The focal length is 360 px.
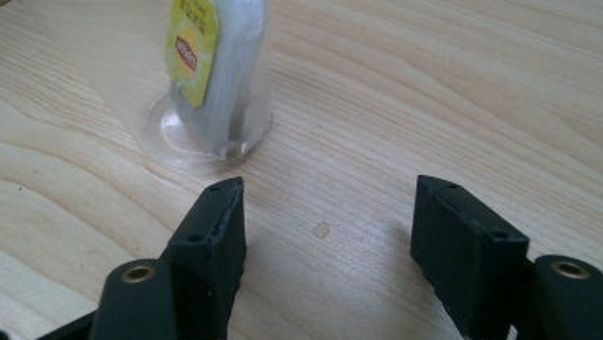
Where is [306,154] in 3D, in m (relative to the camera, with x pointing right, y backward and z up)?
(0.002, -0.126, 0.005)

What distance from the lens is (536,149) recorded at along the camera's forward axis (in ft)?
0.422

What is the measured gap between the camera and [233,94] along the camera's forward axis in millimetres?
105

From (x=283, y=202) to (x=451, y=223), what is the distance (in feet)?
0.184

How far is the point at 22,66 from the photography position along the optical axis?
0.151 m

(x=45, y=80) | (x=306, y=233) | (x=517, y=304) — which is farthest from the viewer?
(x=45, y=80)

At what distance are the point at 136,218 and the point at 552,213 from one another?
0.133 meters

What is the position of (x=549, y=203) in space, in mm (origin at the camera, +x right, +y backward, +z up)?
(81, -117, -11)

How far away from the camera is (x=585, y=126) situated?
135 millimetres

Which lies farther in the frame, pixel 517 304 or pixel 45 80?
pixel 45 80

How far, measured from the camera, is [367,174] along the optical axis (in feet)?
0.402

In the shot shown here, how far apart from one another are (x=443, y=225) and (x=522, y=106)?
91mm

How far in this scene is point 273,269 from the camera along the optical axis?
104 millimetres

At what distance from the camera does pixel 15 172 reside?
12.2 cm

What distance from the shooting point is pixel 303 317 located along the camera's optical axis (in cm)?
9.7

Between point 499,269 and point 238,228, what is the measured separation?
0.178ft

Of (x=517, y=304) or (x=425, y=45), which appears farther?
(x=425, y=45)

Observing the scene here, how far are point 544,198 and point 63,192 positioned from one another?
159 mm

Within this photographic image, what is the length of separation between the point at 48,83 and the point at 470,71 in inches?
6.83

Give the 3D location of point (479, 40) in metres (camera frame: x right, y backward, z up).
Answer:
(0.079, -0.160, 0.058)

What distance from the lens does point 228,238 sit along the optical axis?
0.074 m

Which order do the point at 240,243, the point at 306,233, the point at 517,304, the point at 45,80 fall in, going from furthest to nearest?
the point at 45,80 → the point at 306,233 → the point at 240,243 → the point at 517,304

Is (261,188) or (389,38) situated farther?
(389,38)
